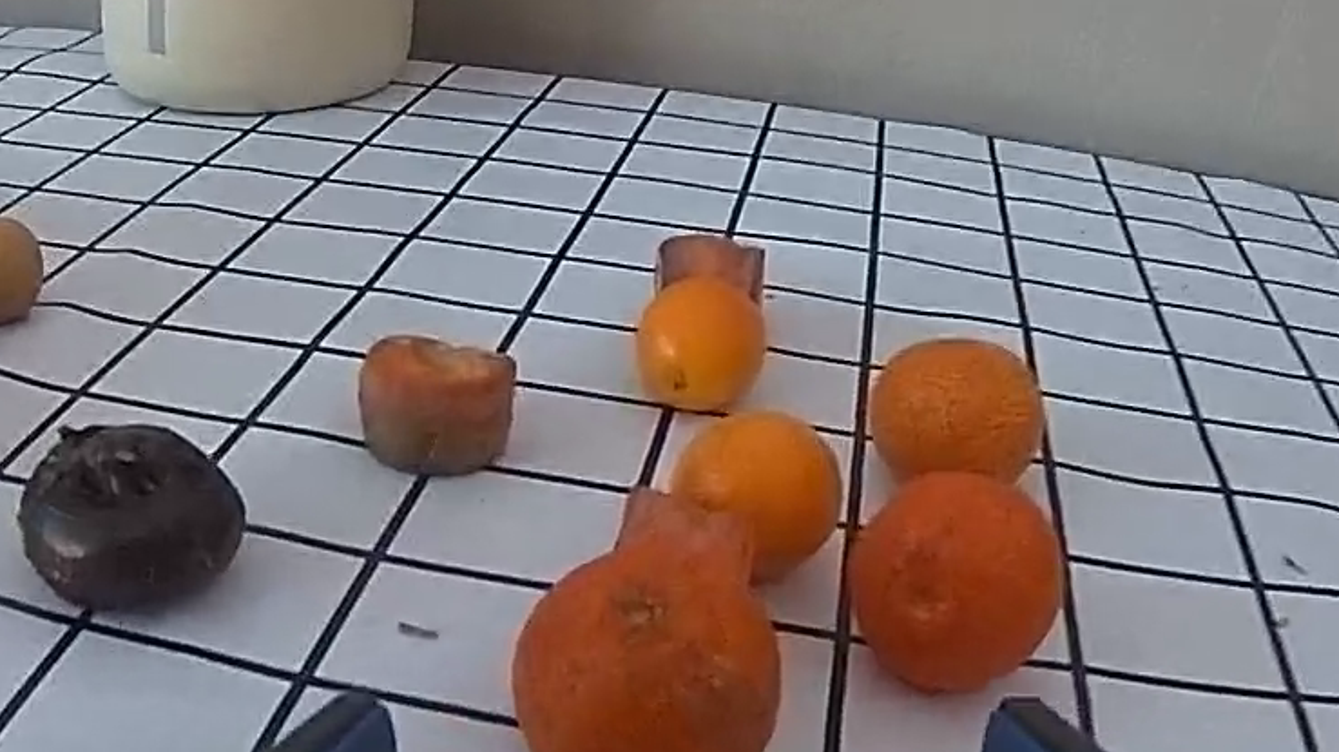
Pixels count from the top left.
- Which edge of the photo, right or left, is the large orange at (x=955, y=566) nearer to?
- right
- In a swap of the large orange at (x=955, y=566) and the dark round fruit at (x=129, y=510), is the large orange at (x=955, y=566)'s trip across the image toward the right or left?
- left
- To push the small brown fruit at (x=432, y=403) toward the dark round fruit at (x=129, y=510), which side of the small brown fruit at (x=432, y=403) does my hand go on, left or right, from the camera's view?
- right
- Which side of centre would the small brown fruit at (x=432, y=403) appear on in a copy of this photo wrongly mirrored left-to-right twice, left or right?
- left
